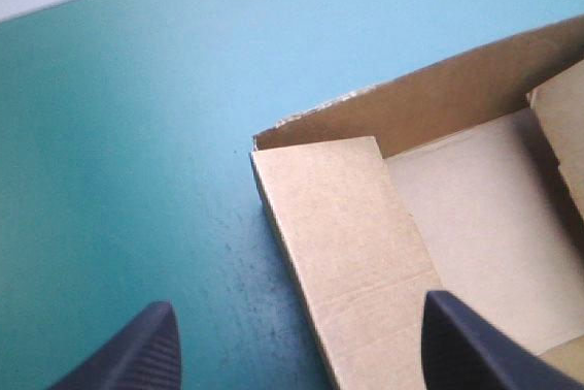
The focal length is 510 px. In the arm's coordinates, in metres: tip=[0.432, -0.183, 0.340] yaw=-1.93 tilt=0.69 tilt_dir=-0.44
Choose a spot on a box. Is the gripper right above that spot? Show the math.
Box: pixel (416, 184)
Going straight down, the gripper lands at: (275, 359)
Offset right in the image ≈ 0.110 m
Offset up in the image ≈ 0.127 m
Image right, in the arm's axes = (cos(yaw), sin(yaw)) = (cos(-1.93), sin(-1.93)) = (-0.352, -0.936)
Image up, in the arm's axes = (-sin(yaw), cos(yaw)) = (0.936, -0.352)
Move = offset right * image right + offset up * image up = 0.110 * (-0.352, -0.936) + 0.127 * (0.936, -0.352) = (0.080, -0.148) m
Target = tip + move = (0.432, -0.183) + (0.080, -0.148) = (0.512, -0.331) m
Length of the move = sqrt(0.080^2 + (-0.148)^2) = 0.168 m
Lined up (within 0.02 m)? 0.168 >= 0.02, so no
